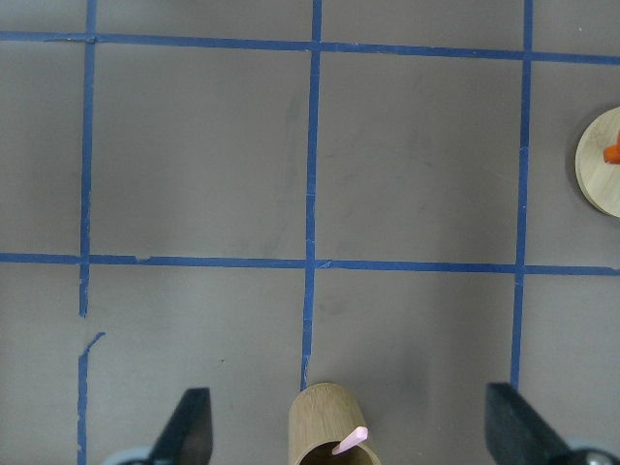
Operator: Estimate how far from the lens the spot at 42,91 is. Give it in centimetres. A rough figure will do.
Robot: 48
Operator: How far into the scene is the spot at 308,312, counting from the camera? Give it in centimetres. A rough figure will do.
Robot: 50
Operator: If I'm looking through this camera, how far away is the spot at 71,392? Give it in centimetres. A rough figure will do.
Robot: 50
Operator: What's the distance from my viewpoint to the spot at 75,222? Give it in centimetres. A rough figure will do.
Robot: 49
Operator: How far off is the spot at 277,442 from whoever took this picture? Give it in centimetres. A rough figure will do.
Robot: 51
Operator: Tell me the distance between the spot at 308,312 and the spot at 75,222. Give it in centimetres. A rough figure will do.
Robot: 27
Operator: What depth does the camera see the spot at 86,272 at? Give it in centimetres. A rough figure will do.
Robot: 49
